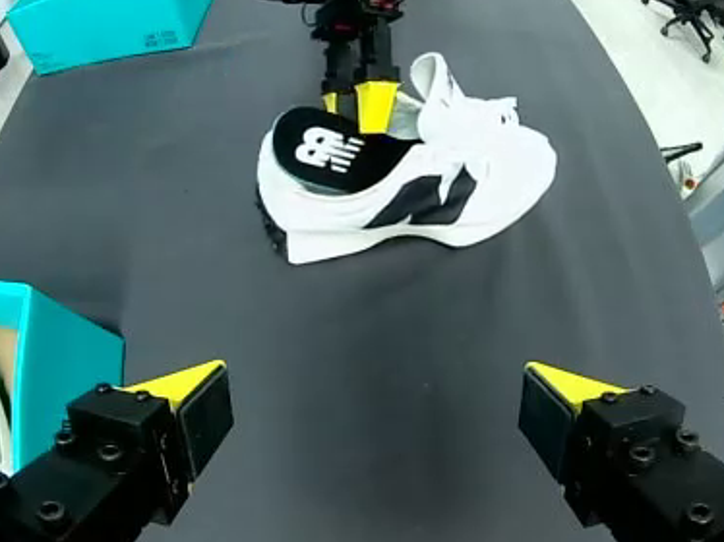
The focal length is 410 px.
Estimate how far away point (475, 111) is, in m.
0.337
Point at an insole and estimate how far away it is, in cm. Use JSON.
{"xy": [324, 148], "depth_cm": 29.7}
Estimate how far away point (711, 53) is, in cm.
214.7
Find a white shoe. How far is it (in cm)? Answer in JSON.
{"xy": [339, 190], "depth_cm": 30.3}
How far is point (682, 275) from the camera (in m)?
0.387
